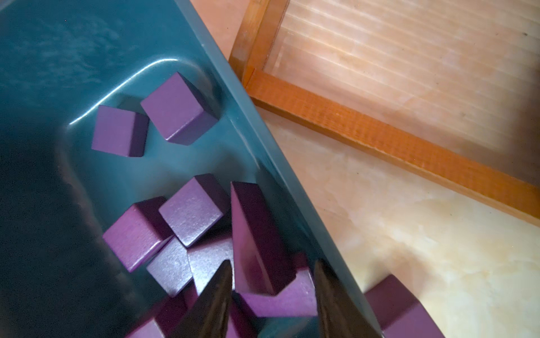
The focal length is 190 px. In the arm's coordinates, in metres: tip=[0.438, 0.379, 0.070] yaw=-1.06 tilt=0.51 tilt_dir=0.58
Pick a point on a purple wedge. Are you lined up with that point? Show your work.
Purple wedge: at (257, 234)
Where the gripper would land: (272, 271)
Gap right in the picture ≈ -0.008 m
Gap up in the picture ≈ 0.016 m
Picture right, in the arm's axes = (cos(yaw), sin(yaw)) = (cos(-1.06), sin(-1.06)) = (0.489, -0.872)
Picture up, in the arm's axes = (-sin(yaw), cos(yaw)) = (0.872, 0.489)
Move = gap right × picture right + gap up × picture up = -0.008 × (0.489, -0.872) + 0.016 × (0.872, 0.489) = (0.010, 0.015) m
Goal = tip + move = (0.438, 0.379) + (0.010, 0.015) = (0.448, 0.394) m
Distance to move = √(0.010² + 0.015²) = 0.018 m
Lined up (within 0.02 m)? 0.018 < 0.02, so yes
